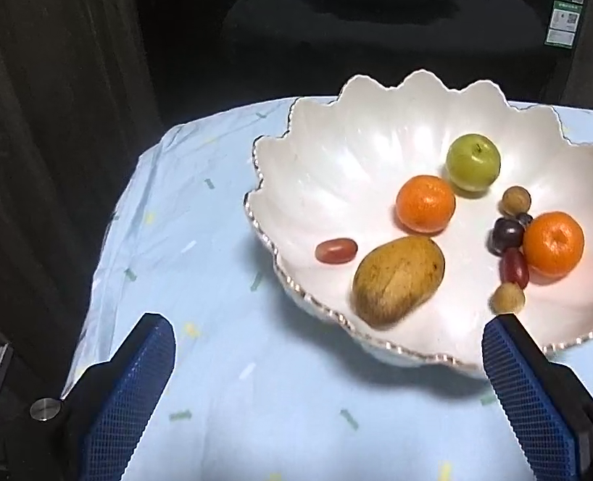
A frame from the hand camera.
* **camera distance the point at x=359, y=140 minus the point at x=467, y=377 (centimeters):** 11.5
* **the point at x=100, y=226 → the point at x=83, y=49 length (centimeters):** 23.0
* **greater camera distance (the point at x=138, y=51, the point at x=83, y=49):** point at x=138, y=51
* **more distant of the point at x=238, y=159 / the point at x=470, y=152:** point at x=238, y=159
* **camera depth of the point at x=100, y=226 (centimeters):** 55.7
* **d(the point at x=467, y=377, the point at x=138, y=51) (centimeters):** 55.0
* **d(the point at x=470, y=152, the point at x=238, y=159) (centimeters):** 20.6
